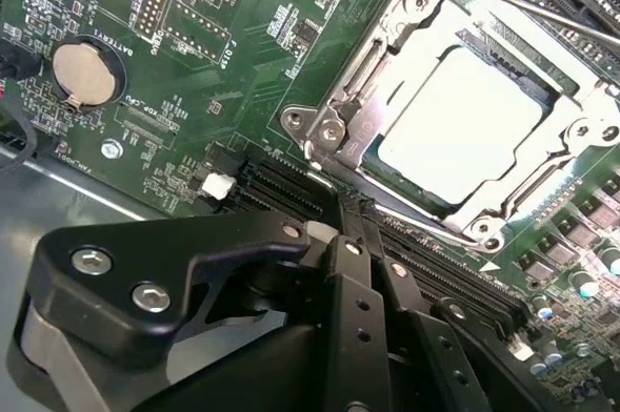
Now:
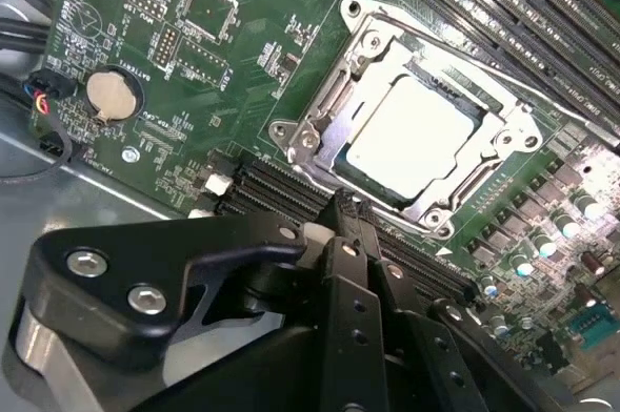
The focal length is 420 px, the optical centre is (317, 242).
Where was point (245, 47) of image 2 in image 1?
[252, 12]
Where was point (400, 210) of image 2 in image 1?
[441, 218]
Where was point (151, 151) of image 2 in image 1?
[136, 145]
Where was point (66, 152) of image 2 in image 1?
[30, 146]
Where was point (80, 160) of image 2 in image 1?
[51, 156]
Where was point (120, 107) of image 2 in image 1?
[96, 89]
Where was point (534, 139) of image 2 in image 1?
[614, 130]
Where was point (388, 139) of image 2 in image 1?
[432, 129]
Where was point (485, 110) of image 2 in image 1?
[558, 93]
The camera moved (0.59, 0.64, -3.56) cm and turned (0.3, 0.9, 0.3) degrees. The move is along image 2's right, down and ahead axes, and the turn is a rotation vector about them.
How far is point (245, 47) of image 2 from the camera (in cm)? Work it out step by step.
Match in image 1: (252, 12)
Lens distortion: small
Without the rotation = (252, 12) rotated by (-0.3, -0.9, -0.3) degrees = (244, 15)
Parallax in y = 15 - 47 = -32 px
Pixels from centre = 15 - 242 = -227 px
Depth = (focal length · move down - pixels from centre · move ahead) / parallax = (420 · 0.64 - (-227) · (-3.56)) / (-32) = (268.8 - 808.12) / (-32) = -539.32 / (-32) = 16.9 cm
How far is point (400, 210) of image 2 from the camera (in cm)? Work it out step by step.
Match in image 1: (441, 218)
Lens distortion: small
Without the rotation = (441, 218) rotated by (-0.3, -0.9, -0.3) degrees = (434, 220)
Parallax in x = 434 - 400 = 34 px
Pixels from centre = 434 - 317 = 117 px
Depth = (focal length · move right - pixels from centre · move ahead) / parallax = (420 · 0.59 - 117 · (-3.56)) / 34 = (247.8 - (-416.52)) / 34 = 664.32 / 34 = 19.5 cm
